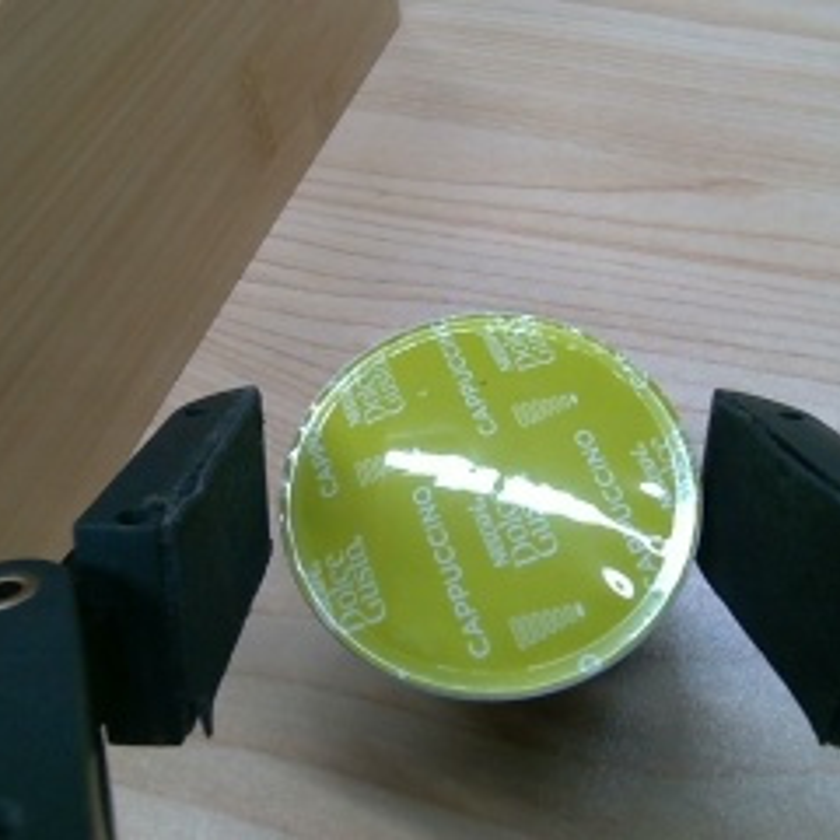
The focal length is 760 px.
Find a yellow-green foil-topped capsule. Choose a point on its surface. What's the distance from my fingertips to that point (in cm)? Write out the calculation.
Where the fingertips would meet: pixel (482, 464), depth ~ 11.2 cm
Yellow-green foil-topped capsule: pixel (488, 505), depth ~ 9.5 cm
Forward = object depth - fingertip depth = 9.5 - 11.2 = -1.7 cm
Right of the fingertips ~ -0.1 cm
Down from the fingertips ~ 0.4 cm
Straight-line distance = sqrt(forward**2 + right**2 + down**2) = sqrt((-1.7)**2 + (-0.1)**2 + 0.4**2) = 1.7 cm
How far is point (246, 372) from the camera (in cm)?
15.4
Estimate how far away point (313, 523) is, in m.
0.086
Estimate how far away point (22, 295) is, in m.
0.113
